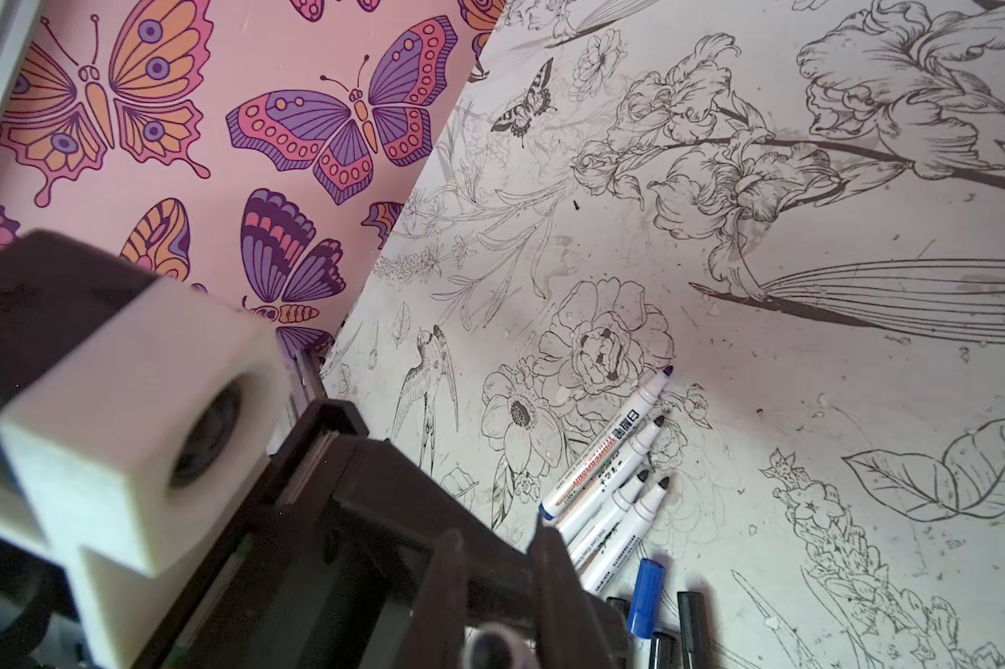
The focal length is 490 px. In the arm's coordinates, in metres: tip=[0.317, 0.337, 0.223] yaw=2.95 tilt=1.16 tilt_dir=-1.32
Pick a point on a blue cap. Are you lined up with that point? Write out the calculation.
Blue cap: pixel (652, 573)
Where the gripper would land if it went straight down: (812, 566)
Gap right in the image: about -0.077 m
Gap up in the image: about -0.002 m
Image right, in the arm's axes = (cos(yaw), sin(yaw)) = (cos(2.95), sin(2.95)) = (-0.982, 0.190)
Image up, in the arm's axes = (-sin(yaw), cos(yaw)) = (-0.190, -0.982)
Move = gap right * image right + gap up * image up = -0.077 * (-0.982, 0.190) + (-0.002) * (-0.190, -0.982) = (0.076, -0.013) m
Target = tip + move = (0.317, 0.337) + (0.076, -0.013) = (0.393, 0.324) m
Length of the move = sqrt(0.076^2 + (-0.013)^2) = 0.077 m
Lined up (within 0.02 m)? 0.077 >= 0.02, so no
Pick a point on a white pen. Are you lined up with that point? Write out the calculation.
White pen: pixel (599, 452)
Where the gripper would land if it went straight down: (812, 566)
Gap right in the image: about -0.100 m
Gap up in the image: about 0.060 m
Image right, in the arm's axes = (cos(yaw), sin(yaw)) = (cos(2.95), sin(2.95)) = (-0.982, 0.190)
Image up, in the arm's axes = (-sin(yaw), cos(yaw)) = (-0.190, -0.982)
Move = gap right * image right + gap up * image up = -0.100 * (-0.982, 0.190) + 0.060 * (-0.190, -0.982) = (0.087, -0.078) m
Target = tip + move = (0.317, 0.337) + (0.087, -0.078) = (0.404, 0.259) m
Length of the move = sqrt(0.087^2 + (-0.078)^2) = 0.117 m
Lined up (within 0.02 m)? 0.117 >= 0.02, so no
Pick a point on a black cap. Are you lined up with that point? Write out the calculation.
Black cap: pixel (662, 643)
Where the gripper would land if it went straight down: (812, 566)
Gap right in the image: about -0.078 m
Gap up in the image: about -0.032 m
Image right, in the arm's axes = (cos(yaw), sin(yaw)) = (cos(2.95), sin(2.95)) = (-0.982, 0.190)
Image up, in the arm's axes = (-sin(yaw), cos(yaw)) = (-0.190, -0.982)
Move = gap right * image right + gap up * image up = -0.078 * (-0.982, 0.190) + (-0.032) * (-0.190, -0.982) = (0.083, 0.017) m
Target = tip + move = (0.317, 0.337) + (0.083, 0.017) = (0.400, 0.354) m
Length of the move = sqrt(0.083^2 + 0.017^2) = 0.085 m
Lined up (within 0.02 m)? 0.085 >= 0.02, so no
